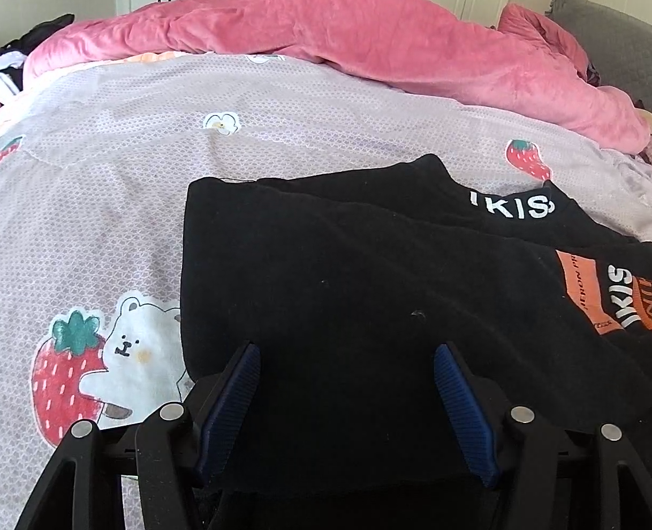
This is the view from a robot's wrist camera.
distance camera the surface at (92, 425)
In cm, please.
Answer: Estimated at 6.4 cm.
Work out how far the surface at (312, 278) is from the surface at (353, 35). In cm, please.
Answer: Looks like 41.2 cm.
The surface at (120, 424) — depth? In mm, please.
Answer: 104 mm.
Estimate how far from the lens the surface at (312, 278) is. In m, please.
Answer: That's 0.139 m.
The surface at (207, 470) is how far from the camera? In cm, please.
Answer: That's 6.2 cm.
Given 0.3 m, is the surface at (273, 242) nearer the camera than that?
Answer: Yes.
